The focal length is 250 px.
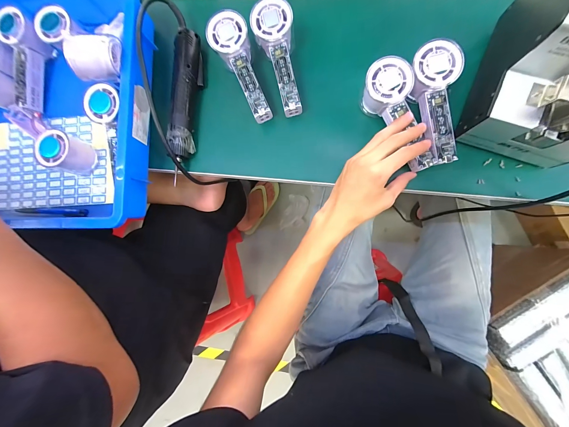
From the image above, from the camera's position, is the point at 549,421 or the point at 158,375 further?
the point at 549,421

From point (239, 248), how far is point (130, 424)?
0.749 metres

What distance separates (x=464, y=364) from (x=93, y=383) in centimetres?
50.8

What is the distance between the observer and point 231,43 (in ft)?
1.156

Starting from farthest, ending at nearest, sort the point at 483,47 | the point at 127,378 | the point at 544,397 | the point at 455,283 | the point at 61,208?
the point at 544,397, the point at 455,283, the point at 61,208, the point at 483,47, the point at 127,378

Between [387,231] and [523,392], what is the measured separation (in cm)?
60.9

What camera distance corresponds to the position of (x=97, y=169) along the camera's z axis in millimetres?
420

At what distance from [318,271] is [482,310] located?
1.181 ft

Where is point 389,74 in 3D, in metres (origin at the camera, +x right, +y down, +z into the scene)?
(0.131, -0.173, 0.312)

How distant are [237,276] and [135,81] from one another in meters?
0.762

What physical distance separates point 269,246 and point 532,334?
33.47 inches

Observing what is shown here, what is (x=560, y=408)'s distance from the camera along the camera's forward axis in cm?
60.6

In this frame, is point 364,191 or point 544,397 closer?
point 364,191

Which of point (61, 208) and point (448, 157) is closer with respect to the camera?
point (448, 157)

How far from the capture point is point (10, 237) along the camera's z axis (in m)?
0.283

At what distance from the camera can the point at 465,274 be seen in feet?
1.567

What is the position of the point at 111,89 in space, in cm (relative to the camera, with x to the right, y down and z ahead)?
(-25.0, -17.9, 36.2)

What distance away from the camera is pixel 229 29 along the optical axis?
1.141 ft

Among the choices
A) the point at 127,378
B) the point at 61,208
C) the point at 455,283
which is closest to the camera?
the point at 127,378

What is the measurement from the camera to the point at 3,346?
0.247 m

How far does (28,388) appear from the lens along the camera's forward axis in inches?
8.16

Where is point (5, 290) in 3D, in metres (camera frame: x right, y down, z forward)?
(-0.289, 0.080, 0.260)

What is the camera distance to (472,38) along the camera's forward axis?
0.360m
